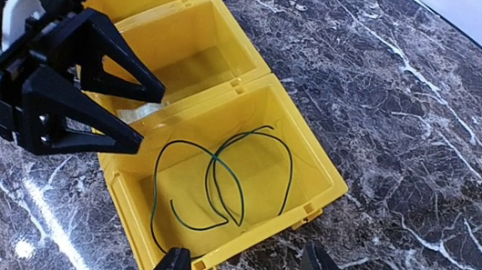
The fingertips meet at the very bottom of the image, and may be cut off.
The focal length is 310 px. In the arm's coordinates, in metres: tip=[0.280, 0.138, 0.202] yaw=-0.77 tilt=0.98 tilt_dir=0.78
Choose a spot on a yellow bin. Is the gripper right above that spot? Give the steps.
Yellow bin: at (223, 93)
Going straight down, the gripper lands at: (240, 267)
Error right in the image ~ -0.015 m
Error up in the image ~ 0.137 m
Image right, in the arm's axes = (cos(yaw), sin(yaw)) = (cos(-0.77), sin(-0.77)) = (0.718, -0.696)
Image up, in the arm's axes = (-sin(yaw), cos(yaw)) = (0.696, 0.718)
Move = error right * image right + error up * image up = -0.015 * (0.718, -0.696) + 0.137 * (0.696, 0.718) = (0.085, 0.109) m
Goal = tip + move = (0.280, 0.138) + (0.085, 0.109) = (0.365, 0.247) m
Length of the move = sqrt(0.085**2 + 0.109**2) = 0.138 m
Lined up (within 0.02 m)? 0.138 >= 0.02, so no
